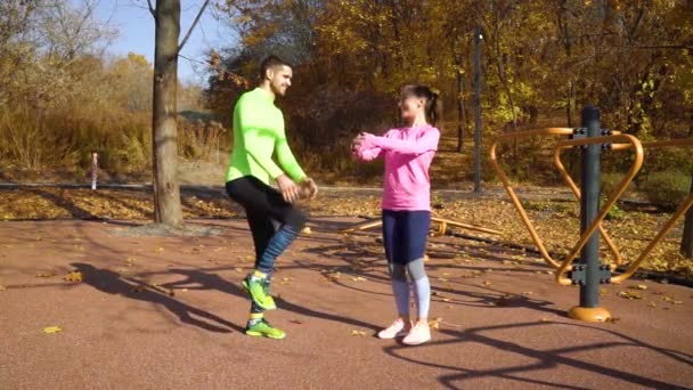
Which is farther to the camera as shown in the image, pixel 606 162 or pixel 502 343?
pixel 606 162

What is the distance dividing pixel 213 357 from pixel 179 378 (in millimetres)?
370

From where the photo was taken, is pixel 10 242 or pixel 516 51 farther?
pixel 516 51

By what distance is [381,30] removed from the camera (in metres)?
28.5

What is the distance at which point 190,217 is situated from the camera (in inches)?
515

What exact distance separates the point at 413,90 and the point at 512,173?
21405 mm

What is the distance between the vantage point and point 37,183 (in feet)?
54.2

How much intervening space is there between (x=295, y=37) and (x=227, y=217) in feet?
73.2

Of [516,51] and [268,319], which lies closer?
[268,319]

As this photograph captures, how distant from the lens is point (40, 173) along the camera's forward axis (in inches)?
707

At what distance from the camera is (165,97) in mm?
9836

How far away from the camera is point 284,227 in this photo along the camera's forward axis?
4.15 meters

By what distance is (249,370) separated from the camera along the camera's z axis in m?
3.60

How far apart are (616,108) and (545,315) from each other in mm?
19368

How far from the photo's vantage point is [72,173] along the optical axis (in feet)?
60.7

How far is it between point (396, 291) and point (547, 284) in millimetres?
2469

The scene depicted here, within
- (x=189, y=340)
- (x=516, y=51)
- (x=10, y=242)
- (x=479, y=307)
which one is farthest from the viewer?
(x=516, y=51)

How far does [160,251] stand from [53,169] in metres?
12.6

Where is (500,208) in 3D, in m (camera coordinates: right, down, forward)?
(3.29, 0.28, 14.82)

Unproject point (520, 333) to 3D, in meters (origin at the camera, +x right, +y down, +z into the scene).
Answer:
(1.10, 0.88, 4.42)

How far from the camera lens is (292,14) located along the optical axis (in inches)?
1336

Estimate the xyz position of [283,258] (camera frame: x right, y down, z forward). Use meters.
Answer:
(-0.70, 0.70, 7.70)

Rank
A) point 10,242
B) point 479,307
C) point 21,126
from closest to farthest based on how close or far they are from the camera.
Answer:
point 479,307, point 10,242, point 21,126
